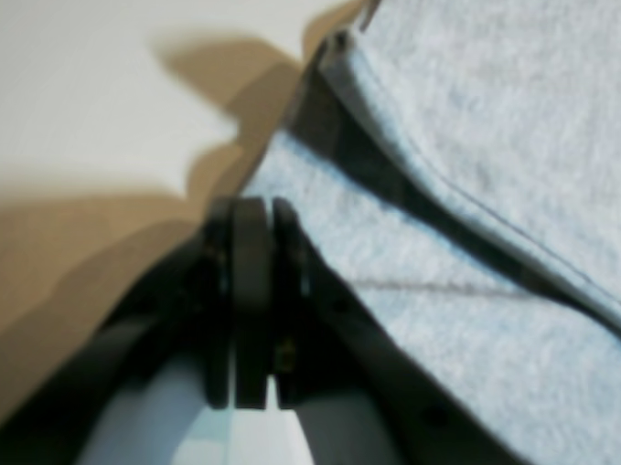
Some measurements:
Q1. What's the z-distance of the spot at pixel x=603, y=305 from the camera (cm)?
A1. 17.4 centimeters

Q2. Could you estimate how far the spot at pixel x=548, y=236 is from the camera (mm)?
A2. 176 millimeters

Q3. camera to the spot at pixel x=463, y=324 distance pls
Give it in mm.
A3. 152 millimeters

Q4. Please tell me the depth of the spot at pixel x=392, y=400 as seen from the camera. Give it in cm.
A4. 6.7 centimeters

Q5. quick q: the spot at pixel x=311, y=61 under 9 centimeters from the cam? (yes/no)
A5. No

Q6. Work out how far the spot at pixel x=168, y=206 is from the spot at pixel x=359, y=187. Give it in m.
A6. 0.057 meters

